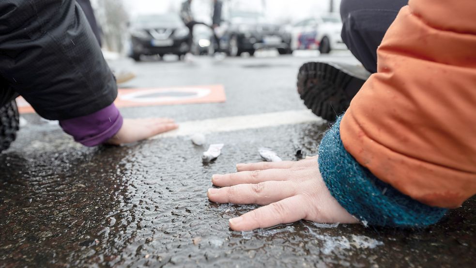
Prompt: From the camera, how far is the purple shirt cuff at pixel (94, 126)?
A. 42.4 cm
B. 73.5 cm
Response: B.

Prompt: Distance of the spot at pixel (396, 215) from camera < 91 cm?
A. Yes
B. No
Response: A.

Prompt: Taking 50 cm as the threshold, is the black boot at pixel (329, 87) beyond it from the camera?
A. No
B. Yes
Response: B.

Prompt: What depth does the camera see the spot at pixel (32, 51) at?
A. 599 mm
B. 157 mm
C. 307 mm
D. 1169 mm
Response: A.

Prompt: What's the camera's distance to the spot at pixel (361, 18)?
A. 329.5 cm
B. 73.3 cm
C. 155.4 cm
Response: B.

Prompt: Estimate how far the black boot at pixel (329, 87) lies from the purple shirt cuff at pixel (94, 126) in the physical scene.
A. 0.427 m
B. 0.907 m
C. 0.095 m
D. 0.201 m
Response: A.

